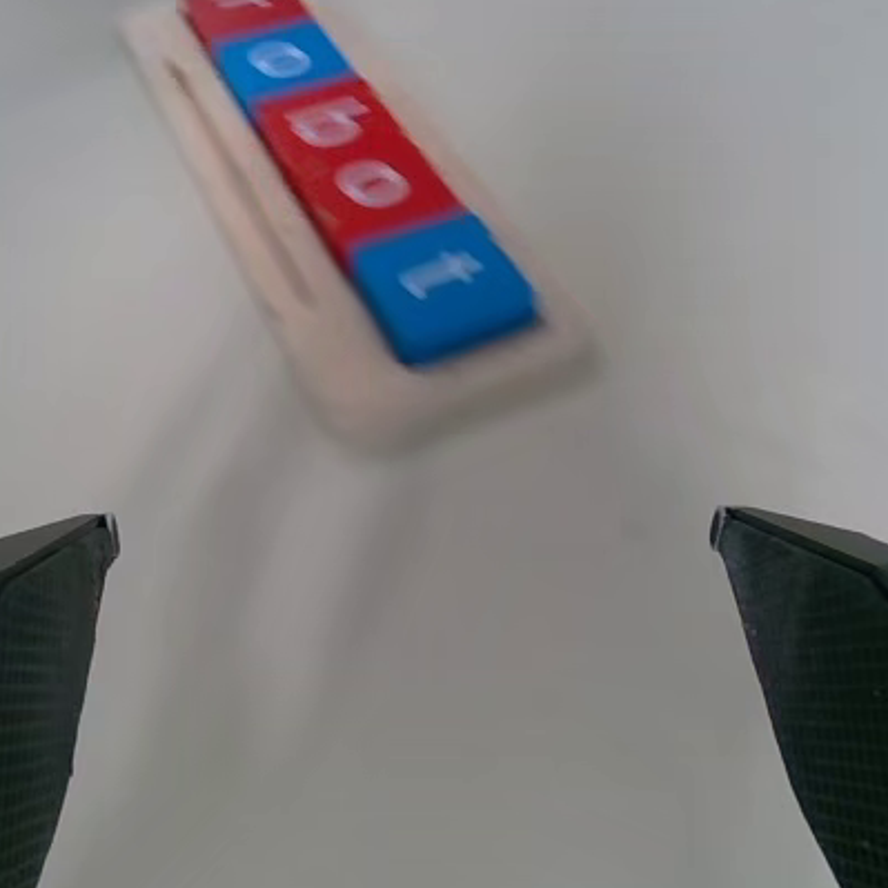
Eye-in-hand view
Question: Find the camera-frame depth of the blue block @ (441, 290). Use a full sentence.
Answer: Along the camera's viewing axis, the blue block @ (441, 290) is 20.1 centimetres out.

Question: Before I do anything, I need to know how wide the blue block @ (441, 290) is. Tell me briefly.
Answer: The blue block @ (441, 290) is roughly 3.4 centimetres across.

